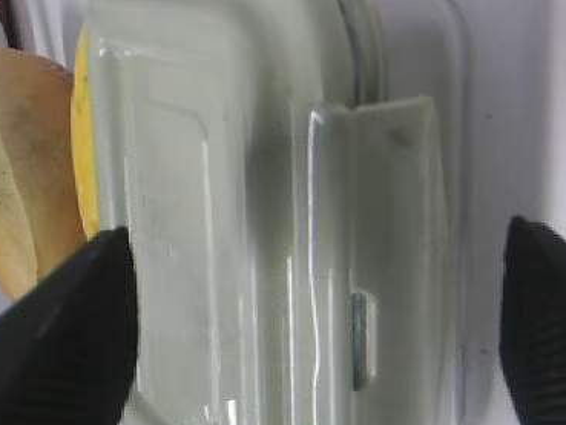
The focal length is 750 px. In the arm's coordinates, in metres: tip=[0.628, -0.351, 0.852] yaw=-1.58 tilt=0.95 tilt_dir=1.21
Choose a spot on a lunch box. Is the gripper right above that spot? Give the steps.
Lunch box: pixel (276, 240)
Where the gripper would land: (556, 210)
Offset right in the picture ≈ -0.021 m
Offset up in the picture ≈ 0.000 m
Picture right, in the arm's axes = (cos(yaw), sin(yaw)) = (cos(-1.58), sin(-1.58)) = (-0.009, -1.000)
Picture up, in the arm's axes = (-sin(yaw), cos(yaw)) = (1.000, -0.009)
Move = offset right × picture right + offset up × picture up = -0.021 × (-0.009, -1.000) + 0.000 × (1.000, -0.009) = (0.000, 0.021) m
Goal = tip + move = (0.628, -0.351) + (0.000, 0.021) = (0.628, -0.330) m
Distance to move = √(0.000² + 0.021²) = 0.021 m
Lined up (within 0.02 m)? 0.021 ≥ 0.02, so no
